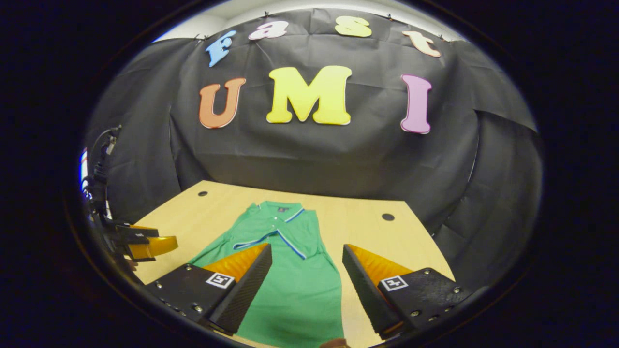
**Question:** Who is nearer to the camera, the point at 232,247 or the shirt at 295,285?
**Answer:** shirt at 295,285

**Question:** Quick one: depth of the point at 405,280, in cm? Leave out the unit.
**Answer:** 6

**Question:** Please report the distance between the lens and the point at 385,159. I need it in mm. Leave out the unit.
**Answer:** 595

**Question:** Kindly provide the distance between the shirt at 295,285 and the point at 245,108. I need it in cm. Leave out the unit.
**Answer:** 77

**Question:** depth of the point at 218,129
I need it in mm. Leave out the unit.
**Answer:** 652

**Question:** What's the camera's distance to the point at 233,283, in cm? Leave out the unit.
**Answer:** 6

